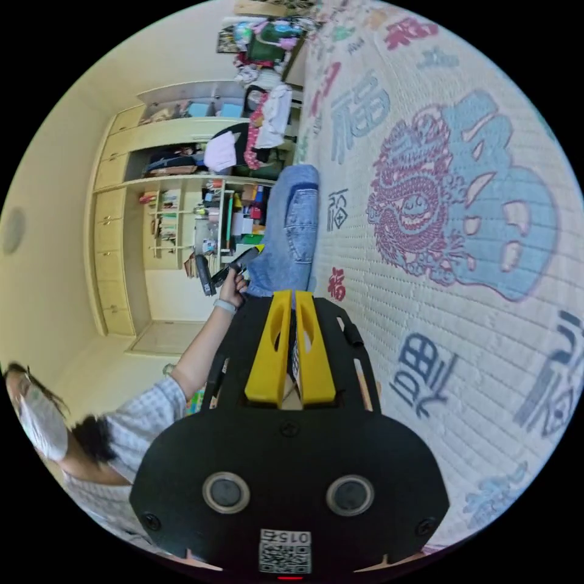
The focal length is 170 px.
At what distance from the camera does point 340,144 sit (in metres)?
0.19

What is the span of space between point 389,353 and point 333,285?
0.408 feet

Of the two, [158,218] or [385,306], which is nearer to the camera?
[385,306]

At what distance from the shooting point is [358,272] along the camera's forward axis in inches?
7.13

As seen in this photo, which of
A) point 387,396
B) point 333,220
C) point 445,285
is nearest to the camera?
point 445,285

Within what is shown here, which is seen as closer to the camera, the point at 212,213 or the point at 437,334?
the point at 437,334

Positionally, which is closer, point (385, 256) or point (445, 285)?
point (445, 285)

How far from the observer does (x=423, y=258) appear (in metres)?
0.10

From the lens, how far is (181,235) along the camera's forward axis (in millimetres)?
1915

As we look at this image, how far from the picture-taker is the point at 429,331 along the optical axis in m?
0.10

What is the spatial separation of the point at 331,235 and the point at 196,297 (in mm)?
2447

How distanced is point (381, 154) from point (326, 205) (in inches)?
4.97

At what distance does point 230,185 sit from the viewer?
154.0 cm

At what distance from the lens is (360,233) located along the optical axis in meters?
0.17

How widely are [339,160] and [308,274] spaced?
192 mm

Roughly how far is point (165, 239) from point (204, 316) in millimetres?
1218

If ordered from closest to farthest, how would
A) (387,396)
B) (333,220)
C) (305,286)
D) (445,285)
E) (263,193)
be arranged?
(445,285)
(387,396)
(333,220)
(305,286)
(263,193)

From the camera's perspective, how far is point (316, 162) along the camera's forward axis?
0.879 ft

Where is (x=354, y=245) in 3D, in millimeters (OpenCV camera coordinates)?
(71, -58, 185)

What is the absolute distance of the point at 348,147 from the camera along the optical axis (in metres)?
0.17

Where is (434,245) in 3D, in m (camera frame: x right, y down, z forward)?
(0.100, -0.036, 0.093)

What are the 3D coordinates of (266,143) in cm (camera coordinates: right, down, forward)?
(-13.8, -77.3, 66.3)

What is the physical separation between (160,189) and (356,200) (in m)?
2.57
